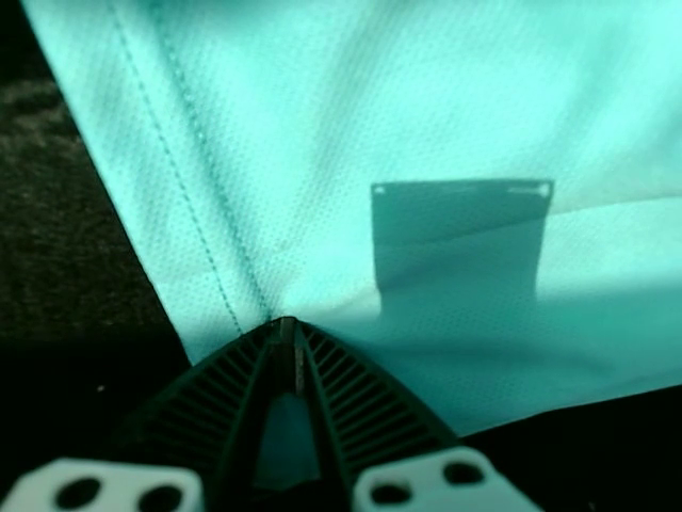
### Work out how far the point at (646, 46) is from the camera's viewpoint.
11.1 centimeters

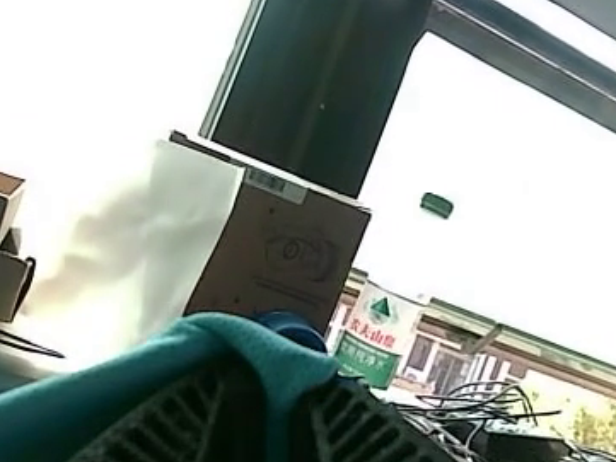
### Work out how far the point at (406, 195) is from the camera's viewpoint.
105.4 centimeters

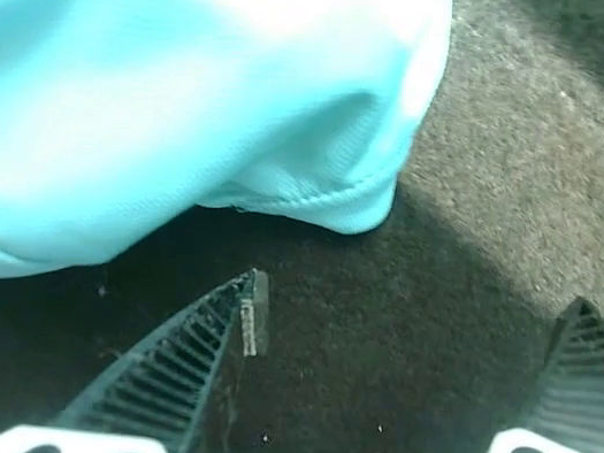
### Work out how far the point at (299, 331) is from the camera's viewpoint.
18.7 centimeters

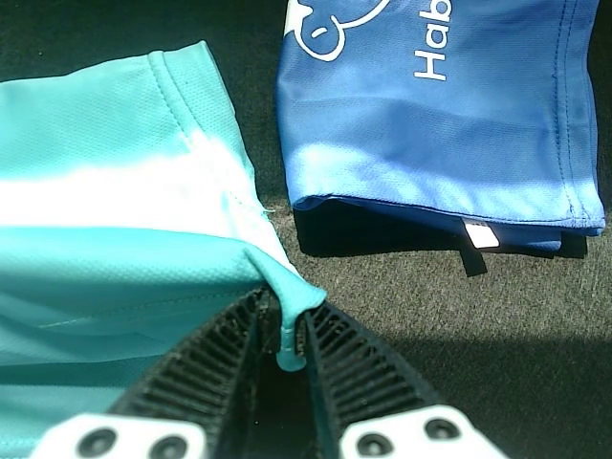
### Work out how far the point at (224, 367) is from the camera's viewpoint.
9.9 centimeters

